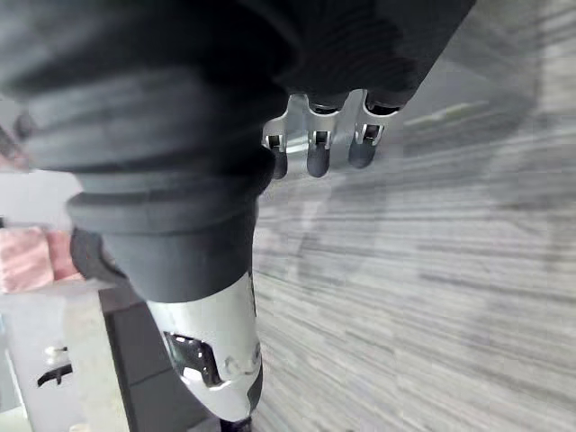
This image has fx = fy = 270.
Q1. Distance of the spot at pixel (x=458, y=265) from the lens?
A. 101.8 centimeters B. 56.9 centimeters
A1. B. 56.9 centimeters

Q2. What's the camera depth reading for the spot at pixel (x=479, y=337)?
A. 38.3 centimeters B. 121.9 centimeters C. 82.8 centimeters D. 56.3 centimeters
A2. D. 56.3 centimeters

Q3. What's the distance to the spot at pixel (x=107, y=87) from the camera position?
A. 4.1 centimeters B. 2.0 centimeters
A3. A. 4.1 centimeters

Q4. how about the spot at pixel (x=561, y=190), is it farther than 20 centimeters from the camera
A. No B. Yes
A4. B. Yes

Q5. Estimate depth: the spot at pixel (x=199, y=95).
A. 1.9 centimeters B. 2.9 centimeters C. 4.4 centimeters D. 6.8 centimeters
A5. C. 4.4 centimeters

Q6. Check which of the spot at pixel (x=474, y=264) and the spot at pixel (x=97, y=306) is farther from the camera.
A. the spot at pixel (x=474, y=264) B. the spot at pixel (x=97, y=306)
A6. B. the spot at pixel (x=97, y=306)

